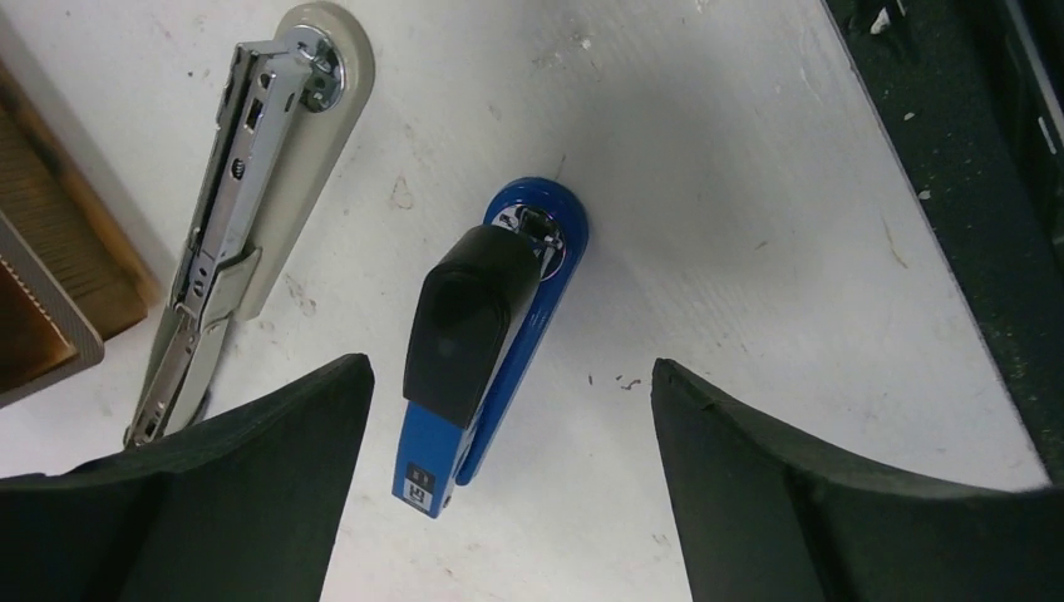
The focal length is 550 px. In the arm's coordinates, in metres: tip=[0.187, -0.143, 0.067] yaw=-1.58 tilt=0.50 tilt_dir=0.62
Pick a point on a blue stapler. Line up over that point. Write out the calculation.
Blue stapler: at (493, 289)
Going straight down, the gripper lands at: (559, 293)
Gap right in the image ~ -0.005 m
Gap up in the image ~ 0.023 m
Image right, in the arm's axes = (cos(yaw), sin(yaw)) = (cos(-1.58), sin(-1.58)) = (-0.009, -1.000)
Image up, in the arm's axes = (-sin(yaw), cos(yaw)) = (1.000, -0.009)
Move = gap right * image right + gap up * image up = -0.005 * (-0.009, -1.000) + 0.023 * (1.000, -0.009) = (0.023, 0.005) m
New position = tip + move = (0.187, -0.143) + (0.023, 0.005) = (0.210, -0.138) m
Length of the move = sqrt(0.023**2 + 0.005**2) = 0.024 m
Lined up before the move (within 0.02 m)? 0.024 >= 0.02, so no
